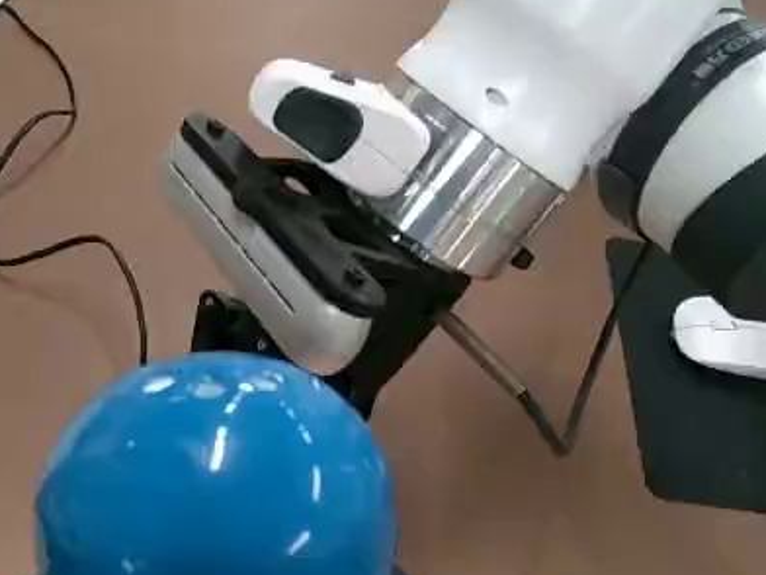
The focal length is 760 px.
| vertical aim offset for the lampshade located at column 215, row 503, gripper frame | Up: 0.03 meters |
| camera range to the lampshade located at column 215, row 503 | 0.11 meters |
